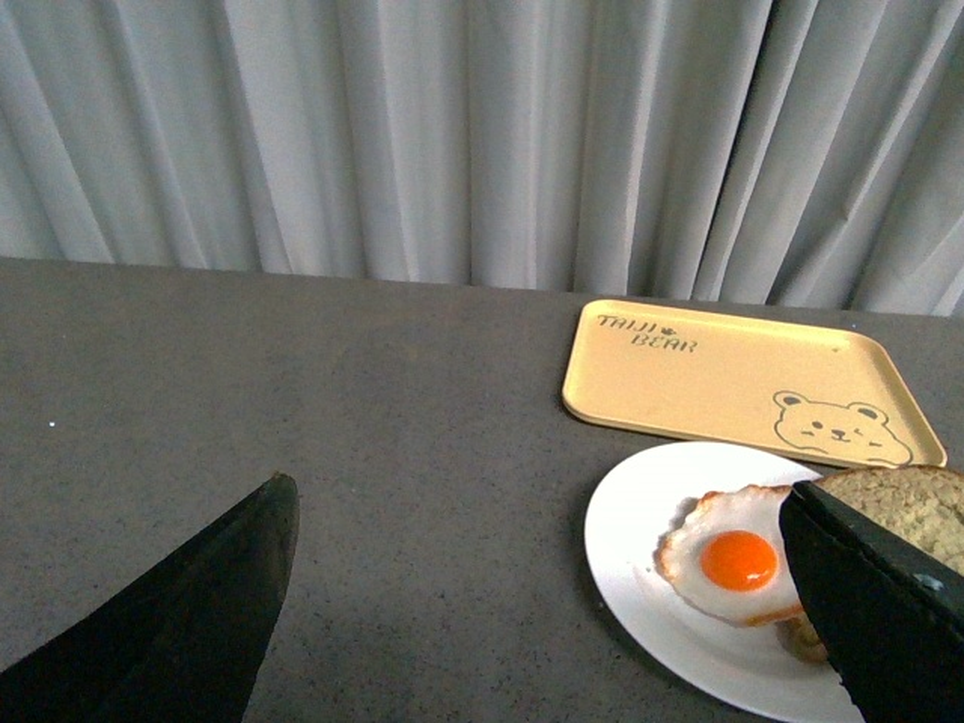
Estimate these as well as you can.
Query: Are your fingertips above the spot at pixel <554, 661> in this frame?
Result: yes
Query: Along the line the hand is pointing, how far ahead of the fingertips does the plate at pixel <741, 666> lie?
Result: 12 cm
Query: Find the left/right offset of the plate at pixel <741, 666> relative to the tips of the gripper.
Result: 13 cm to the right
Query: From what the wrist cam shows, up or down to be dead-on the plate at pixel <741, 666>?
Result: down
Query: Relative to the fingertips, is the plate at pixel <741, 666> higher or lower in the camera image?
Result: lower
